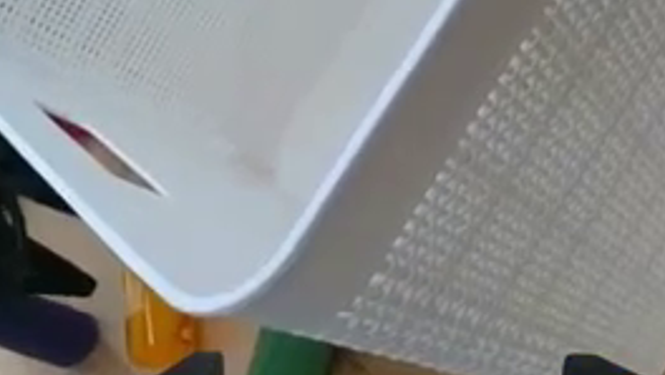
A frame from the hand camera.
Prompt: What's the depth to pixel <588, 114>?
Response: It's 0.193 metres away.

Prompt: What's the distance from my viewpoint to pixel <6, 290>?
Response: 0.417 metres.

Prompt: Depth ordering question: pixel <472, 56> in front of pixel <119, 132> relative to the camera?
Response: yes

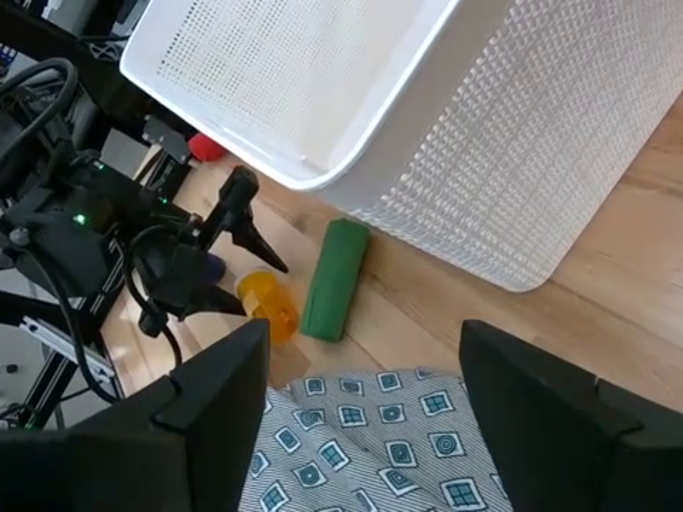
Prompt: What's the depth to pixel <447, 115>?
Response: It's 0.166 metres away.

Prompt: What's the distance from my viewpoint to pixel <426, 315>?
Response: 0.364 metres.

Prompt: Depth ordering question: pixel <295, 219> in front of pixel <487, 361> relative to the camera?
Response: no

